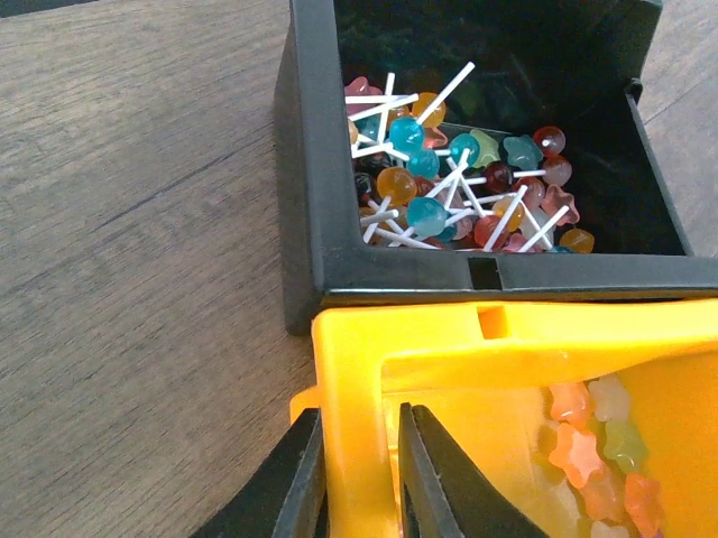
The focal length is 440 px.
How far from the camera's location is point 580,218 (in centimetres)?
19.1

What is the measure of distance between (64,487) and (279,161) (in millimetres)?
119

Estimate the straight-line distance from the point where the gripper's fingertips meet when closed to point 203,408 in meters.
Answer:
0.063

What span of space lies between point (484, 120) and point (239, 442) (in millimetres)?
167

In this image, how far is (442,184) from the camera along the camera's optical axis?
17.0 centimetres

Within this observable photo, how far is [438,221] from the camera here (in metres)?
0.161

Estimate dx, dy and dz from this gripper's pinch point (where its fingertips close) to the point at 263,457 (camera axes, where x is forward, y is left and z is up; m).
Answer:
(0.040, 0.032, -0.022)

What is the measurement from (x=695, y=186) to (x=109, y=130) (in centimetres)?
31.6

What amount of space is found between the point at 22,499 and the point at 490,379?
5.19 inches

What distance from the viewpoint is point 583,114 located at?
0.193m

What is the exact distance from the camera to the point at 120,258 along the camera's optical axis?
140 millimetres

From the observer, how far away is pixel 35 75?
0.493 feet

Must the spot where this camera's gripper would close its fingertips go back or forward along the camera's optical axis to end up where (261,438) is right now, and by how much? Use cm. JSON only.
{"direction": "forward", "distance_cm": 4.1}

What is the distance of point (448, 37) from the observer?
6.68 inches

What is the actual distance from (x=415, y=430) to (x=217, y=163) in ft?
0.417

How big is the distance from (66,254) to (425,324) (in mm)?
115

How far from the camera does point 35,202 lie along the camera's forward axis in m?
0.136

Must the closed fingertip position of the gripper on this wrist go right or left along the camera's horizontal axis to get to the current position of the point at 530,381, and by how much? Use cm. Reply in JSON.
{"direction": "right", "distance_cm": 5.7}

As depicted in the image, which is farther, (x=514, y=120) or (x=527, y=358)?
(x=514, y=120)

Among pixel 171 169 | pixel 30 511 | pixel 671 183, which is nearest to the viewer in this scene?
pixel 30 511

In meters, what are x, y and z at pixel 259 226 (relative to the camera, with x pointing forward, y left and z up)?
(0.160, 0.038, 0.017)

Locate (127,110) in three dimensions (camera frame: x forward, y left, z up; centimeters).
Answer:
(15.8, 8.6, 5.9)

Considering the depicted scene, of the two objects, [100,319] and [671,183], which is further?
[671,183]

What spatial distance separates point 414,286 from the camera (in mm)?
89

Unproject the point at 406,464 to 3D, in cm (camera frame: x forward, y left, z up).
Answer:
(7.8, -0.8, -3.4)

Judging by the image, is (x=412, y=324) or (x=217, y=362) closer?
(x=412, y=324)

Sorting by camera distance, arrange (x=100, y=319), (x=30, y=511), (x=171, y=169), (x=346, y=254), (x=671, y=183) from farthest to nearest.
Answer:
(x=671, y=183) > (x=171, y=169) > (x=100, y=319) > (x=30, y=511) > (x=346, y=254)
